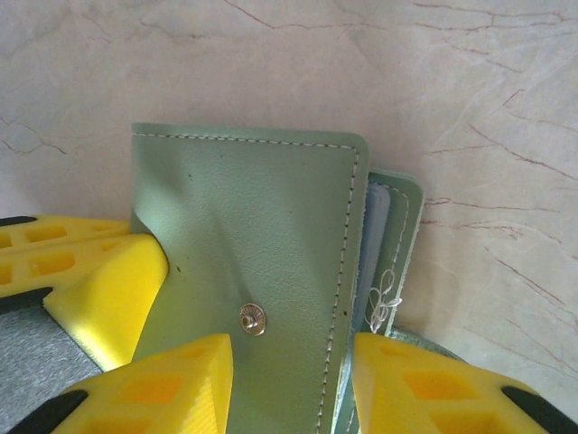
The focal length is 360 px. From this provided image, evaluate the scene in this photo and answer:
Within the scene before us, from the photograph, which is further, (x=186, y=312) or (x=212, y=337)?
(x=186, y=312)

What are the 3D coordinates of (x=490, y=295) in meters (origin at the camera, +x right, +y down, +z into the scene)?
(0.052, 0.020, 0.089)

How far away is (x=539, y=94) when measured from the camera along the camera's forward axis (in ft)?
0.26

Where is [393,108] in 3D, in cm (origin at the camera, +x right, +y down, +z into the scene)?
(2.7, -2.8, 8.9)

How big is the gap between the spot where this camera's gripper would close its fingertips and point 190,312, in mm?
34

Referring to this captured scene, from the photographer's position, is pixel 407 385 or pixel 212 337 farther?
pixel 212 337

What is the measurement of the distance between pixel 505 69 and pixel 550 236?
40mm

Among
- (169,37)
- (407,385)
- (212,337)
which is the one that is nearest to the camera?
(407,385)

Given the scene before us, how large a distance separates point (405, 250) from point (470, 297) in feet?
0.07

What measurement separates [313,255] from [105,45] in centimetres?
9.7

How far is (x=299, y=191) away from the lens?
0.285 feet

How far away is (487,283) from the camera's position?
89mm

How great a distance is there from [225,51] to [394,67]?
4.8cm

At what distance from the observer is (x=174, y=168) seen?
100 mm

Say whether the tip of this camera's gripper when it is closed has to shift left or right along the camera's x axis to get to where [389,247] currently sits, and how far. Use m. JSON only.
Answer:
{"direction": "right", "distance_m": 0.025}

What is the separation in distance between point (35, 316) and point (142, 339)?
0.137ft

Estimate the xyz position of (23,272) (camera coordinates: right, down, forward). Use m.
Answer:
(-0.064, 0.013, 0.086)

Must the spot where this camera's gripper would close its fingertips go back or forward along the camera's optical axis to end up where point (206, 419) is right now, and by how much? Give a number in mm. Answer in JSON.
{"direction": "back", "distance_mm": 24}

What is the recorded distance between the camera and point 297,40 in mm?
94

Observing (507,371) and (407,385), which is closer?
(407,385)

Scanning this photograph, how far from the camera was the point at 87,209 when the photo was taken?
13.0cm

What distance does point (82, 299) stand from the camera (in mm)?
83

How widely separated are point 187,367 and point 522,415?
0.06m

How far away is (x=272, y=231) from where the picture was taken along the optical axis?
0.09 meters

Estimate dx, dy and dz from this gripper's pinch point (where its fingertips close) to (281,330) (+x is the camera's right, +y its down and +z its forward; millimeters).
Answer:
(-2, -5, 2)

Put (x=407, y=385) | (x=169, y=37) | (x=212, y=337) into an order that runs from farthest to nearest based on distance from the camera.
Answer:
(x=169, y=37) > (x=212, y=337) > (x=407, y=385)

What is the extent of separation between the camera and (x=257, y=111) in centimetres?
10.2
